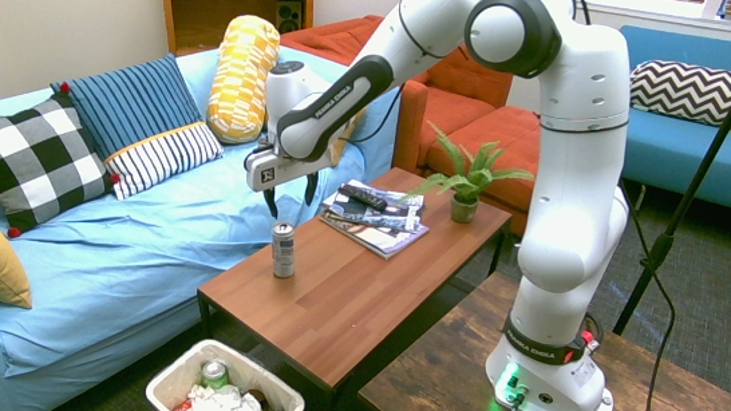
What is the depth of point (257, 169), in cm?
108.4
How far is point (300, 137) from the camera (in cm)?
91.7
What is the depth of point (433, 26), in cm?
75.6
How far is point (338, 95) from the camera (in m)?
0.854
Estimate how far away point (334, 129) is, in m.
0.892
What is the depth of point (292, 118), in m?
0.916
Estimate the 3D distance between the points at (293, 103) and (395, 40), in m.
0.263
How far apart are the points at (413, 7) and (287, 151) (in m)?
0.318
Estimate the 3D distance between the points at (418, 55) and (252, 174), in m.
0.428
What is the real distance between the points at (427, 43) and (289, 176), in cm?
44.9
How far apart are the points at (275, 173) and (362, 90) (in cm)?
33.4
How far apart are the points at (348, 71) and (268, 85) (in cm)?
21.9
